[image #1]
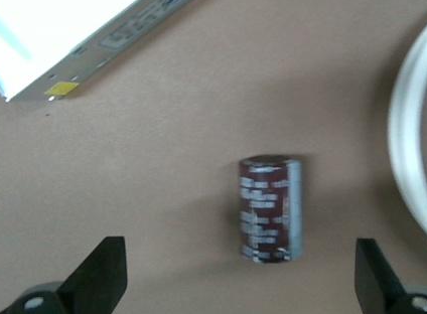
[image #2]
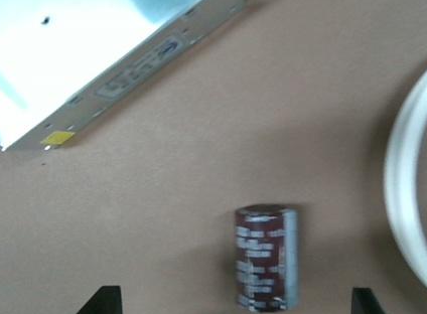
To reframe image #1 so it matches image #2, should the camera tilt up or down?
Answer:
up
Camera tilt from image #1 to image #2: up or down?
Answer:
up
